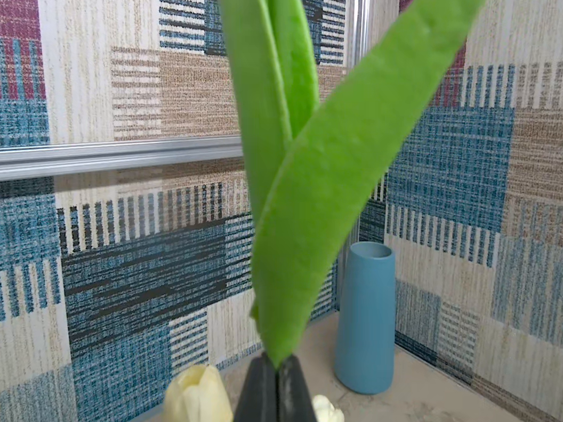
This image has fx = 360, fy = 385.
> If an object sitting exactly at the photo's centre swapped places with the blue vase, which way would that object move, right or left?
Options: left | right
right
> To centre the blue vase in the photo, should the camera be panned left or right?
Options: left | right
right
